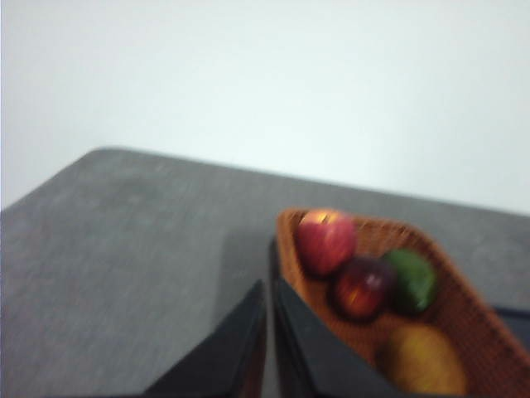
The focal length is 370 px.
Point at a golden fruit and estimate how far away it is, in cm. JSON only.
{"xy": [421, 361], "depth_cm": 27.8}
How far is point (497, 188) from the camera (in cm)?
79.5
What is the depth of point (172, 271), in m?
0.409
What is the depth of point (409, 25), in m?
0.649
